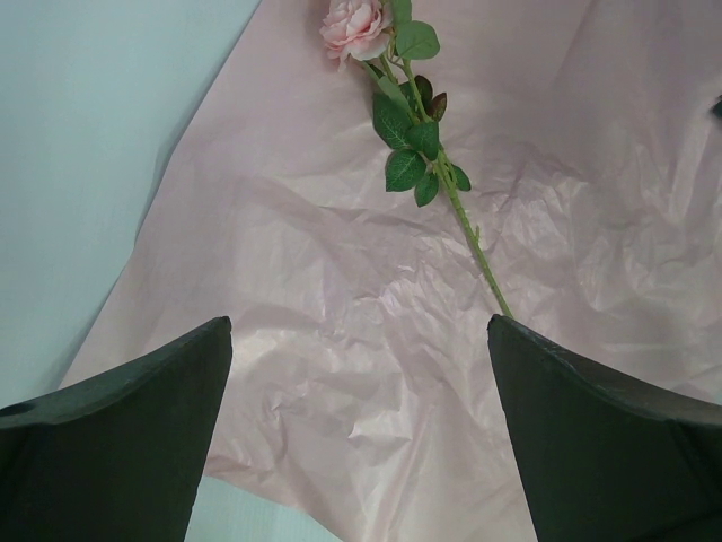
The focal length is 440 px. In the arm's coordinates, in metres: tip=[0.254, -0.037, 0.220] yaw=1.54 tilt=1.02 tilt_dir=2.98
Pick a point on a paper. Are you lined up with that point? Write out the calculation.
Paper: at (362, 418)
Where the gripper would land if lowered vertically: (307, 329)
Offset right in the picture ~ 0.044 m
Offset up in the picture ~ -0.070 m
Picture right, in the arm's axes = (cos(yaw), sin(yaw)) = (cos(1.54), sin(1.54)) = (0.031, 1.000)
Picture up, in the arm's axes = (-sin(yaw), cos(yaw)) = (-1.000, 0.031)
Move = offset right * picture right + offset up * picture up = 0.044 * (0.031, 1.000) + (-0.070) * (-1.000, 0.031) = (0.071, 0.042) m
Goal = tip + move = (0.254, -0.037) + (0.071, 0.042) = (0.325, 0.005) m
Distance to move = sqrt(0.071**2 + 0.042**2) = 0.082 m
Lined up (within 0.02 m)? 0.082 >= 0.02, so no
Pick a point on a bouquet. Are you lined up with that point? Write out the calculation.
Bouquet: at (375, 33)
Where the gripper would land if lowered vertically: (307, 329)
Offset right in the picture ~ 0.047 m
Offset up in the picture ~ 0.232 m
Picture right, in the arm's axes = (cos(yaw), sin(yaw)) = (cos(1.54), sin(1.54)) = (0.031, 1.000)
Picture up, in the arm's axes = (-sin(yaw), cos(yaw)) = (-1.000, 0.031)
Move = offset right * picture right + offset up * picture up = 0.047 * (0.031, 1.000) + 0.232 * (-1.000, 0.031) = (-0.231, 0.054) m
Goal = tip + move = (0.254, -0.037) + (-0.231, 0.054) = (0.023, 0.017) m
Distance to move = sqrt((-0.231)**2 + 0.054**2) = 0.237 m
Lined up (within 0.02 m)? 0.237 >= 0.02, so no
